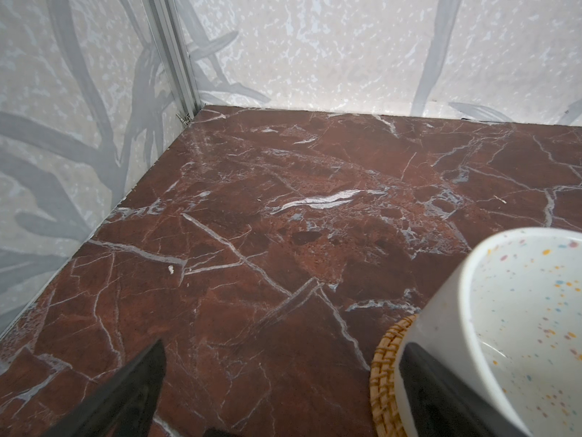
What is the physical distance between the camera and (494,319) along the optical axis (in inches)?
5.10

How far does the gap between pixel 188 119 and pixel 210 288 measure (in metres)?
0.357

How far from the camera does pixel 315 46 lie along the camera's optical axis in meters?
0.367

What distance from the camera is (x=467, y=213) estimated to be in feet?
0.802

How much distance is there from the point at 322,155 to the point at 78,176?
11.53 inches

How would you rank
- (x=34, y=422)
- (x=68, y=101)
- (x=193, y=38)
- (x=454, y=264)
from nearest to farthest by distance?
(x=34, y=422) → (x=454, y=264) → (x=68, y=101) → (x=193, y=38)

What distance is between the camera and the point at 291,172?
29.2 centimetres

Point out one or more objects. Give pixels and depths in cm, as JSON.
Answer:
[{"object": "white cup", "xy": [539, 321], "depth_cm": 11.7}, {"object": "orange rattan coaster", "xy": [386, 370], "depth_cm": 15.2}]

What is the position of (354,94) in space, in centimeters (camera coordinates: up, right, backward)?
(18.8, 10.2, -40.4)

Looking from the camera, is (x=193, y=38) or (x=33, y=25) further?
(x=193, y=38)

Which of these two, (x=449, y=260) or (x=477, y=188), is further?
(x=477, y=188)

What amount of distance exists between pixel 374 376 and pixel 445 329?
0.304ft

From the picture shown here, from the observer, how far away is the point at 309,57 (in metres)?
0.378

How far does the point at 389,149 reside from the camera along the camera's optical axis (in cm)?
31.6

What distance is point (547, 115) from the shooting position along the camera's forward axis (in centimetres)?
37.5

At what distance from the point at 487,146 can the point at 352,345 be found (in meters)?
0.302

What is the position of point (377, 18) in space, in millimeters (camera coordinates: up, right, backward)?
(253, 117, -335)

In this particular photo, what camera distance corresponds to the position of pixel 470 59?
0.347 meters
